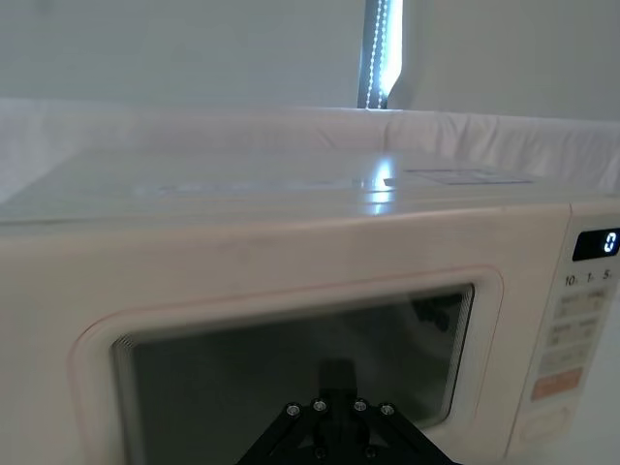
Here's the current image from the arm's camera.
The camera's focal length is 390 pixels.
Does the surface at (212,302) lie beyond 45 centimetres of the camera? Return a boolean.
false
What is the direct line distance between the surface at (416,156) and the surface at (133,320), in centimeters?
38
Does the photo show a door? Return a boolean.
true
